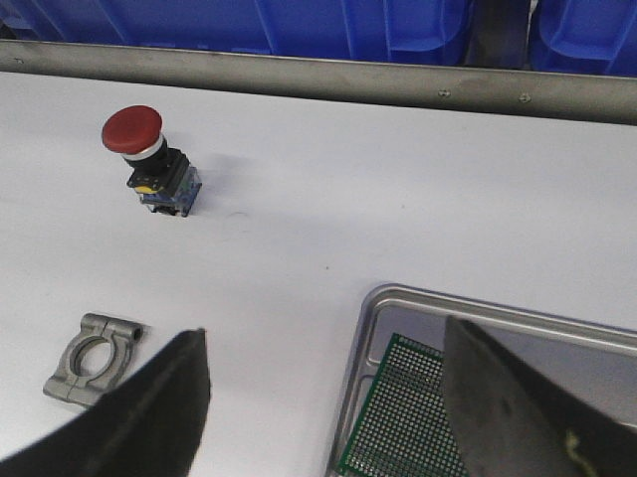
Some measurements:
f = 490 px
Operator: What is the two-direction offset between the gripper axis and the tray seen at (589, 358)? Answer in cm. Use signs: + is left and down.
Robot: (-14.0, 8.4)
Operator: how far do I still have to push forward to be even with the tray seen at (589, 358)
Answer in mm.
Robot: 122
